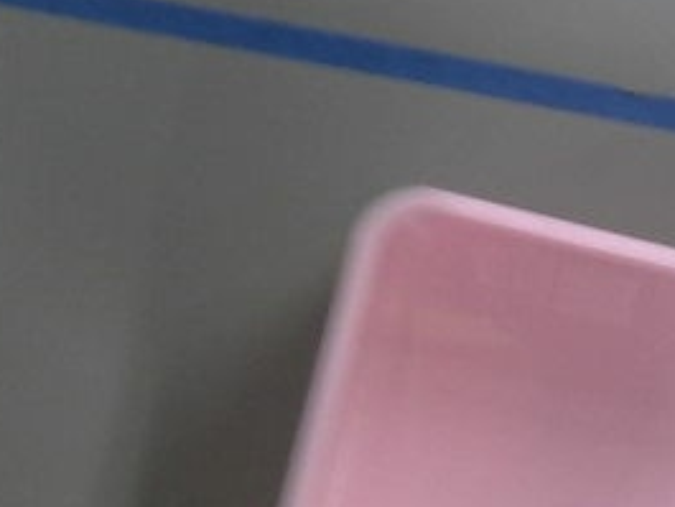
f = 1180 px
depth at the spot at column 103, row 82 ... 348 mm
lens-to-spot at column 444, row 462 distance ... 354 mm
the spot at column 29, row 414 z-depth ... 359 mm
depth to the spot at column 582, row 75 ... 341 mm
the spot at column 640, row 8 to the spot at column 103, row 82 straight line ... 157 mm
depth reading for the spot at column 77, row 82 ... 348 mm
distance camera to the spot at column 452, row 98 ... 343 mm
